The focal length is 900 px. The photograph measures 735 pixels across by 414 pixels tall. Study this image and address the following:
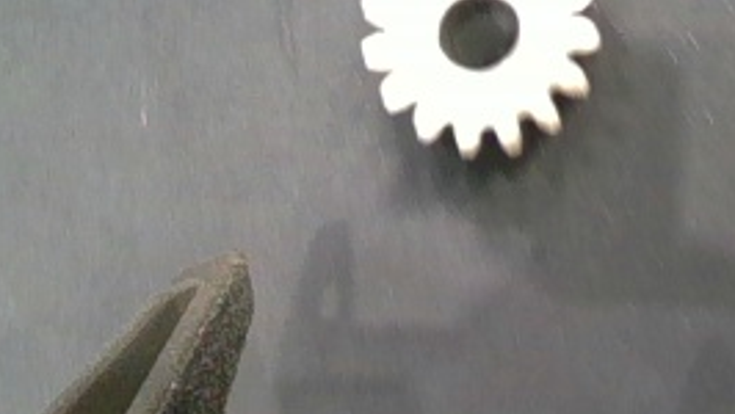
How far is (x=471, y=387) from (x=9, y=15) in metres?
0.125

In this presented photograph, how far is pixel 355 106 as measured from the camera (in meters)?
0.194

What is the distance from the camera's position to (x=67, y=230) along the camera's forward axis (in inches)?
8.31

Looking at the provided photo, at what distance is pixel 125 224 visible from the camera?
20.8 centimetres

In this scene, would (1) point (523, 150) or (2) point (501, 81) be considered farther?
(1) point (523, 150)

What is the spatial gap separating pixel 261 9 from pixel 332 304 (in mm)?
63

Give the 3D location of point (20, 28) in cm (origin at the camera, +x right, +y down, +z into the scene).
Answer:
(-7.1, -3.6, 20.7)

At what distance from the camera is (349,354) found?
20.1 centimetres

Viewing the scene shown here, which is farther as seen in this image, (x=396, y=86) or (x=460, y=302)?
(x=460, y=302)

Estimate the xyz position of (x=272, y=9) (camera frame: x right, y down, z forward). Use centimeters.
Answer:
(-1.8, -4.0, 19.5)

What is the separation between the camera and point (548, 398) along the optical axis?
0.193 meters

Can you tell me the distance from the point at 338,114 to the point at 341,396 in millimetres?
62

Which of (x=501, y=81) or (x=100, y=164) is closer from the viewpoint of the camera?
(x=501, y=81)

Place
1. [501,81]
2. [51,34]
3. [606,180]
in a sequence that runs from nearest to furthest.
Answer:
[501,81]
[606,180]
[51,34]

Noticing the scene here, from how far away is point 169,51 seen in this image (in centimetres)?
20.0

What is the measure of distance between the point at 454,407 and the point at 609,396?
3.5cm

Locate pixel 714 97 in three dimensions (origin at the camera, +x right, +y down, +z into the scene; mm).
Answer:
(70, -22, 177)

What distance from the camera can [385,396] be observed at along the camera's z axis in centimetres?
20.1

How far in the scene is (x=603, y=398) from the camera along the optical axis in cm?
19.0

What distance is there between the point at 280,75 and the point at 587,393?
0.094 metres

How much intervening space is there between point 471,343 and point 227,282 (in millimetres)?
88

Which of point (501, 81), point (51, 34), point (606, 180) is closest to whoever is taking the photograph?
point (501, 81)

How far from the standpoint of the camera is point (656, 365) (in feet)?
0.612
